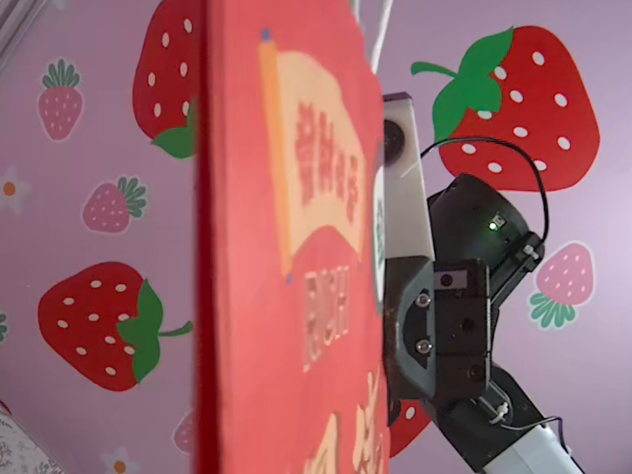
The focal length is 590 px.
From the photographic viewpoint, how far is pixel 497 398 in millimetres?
404

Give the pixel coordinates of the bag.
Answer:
[268,348]

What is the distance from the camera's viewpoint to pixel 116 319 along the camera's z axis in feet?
2.480

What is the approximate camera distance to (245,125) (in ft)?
0.209

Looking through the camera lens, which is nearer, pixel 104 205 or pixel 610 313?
pixel 610 313

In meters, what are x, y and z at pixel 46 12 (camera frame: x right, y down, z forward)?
(-0.353, -0.268, 0.766)

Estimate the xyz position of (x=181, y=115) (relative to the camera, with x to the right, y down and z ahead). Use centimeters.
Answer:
(-17.4, -13.8, 75.1)

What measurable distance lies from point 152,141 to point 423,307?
54.4 centimetres

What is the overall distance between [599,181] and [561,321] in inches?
5.76

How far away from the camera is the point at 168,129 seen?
753 mm

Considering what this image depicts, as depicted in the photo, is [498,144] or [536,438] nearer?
[536,438]

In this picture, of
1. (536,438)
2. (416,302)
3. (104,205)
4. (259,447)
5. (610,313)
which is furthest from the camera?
(104,205)

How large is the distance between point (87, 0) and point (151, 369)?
17.73 inches

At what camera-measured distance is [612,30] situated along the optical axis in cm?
71.1

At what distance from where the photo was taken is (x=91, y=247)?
29.93 inches

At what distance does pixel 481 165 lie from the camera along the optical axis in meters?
0.721

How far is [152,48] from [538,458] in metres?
0.613

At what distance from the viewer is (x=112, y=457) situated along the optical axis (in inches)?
29.74
